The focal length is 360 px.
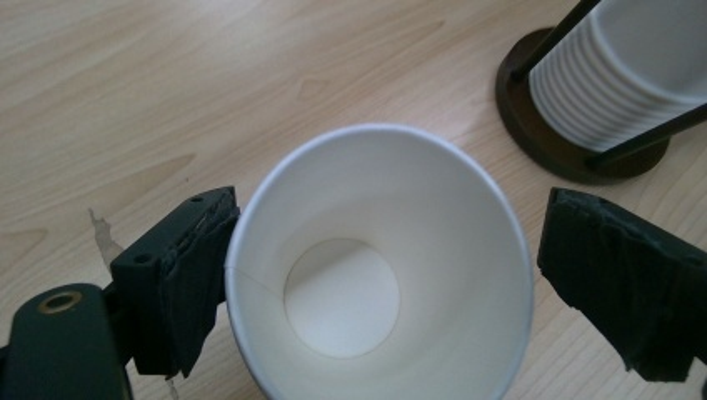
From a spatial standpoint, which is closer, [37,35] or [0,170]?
[0,170]

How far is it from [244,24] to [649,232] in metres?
0.219

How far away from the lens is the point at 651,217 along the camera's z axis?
20.7cm

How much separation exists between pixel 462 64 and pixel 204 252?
205 mm

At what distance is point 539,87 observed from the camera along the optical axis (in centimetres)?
20.0

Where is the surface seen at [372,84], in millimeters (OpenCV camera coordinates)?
(11, -68, 211)

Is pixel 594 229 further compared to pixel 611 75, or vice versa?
pixel 611 75

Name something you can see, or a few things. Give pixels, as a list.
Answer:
- cup (379, 275)

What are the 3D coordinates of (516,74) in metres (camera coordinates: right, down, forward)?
(0.094, -0.073, 0.209)

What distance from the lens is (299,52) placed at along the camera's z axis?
21.2cm

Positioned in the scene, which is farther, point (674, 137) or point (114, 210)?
point (674, 137)

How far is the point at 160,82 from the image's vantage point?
0.634ft

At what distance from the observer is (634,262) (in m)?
0.069

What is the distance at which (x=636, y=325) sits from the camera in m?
0.070

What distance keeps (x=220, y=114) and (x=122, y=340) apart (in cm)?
15.1

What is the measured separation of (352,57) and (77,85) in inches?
5.83

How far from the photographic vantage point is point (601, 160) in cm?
19.1

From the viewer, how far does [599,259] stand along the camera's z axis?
0.253 ft
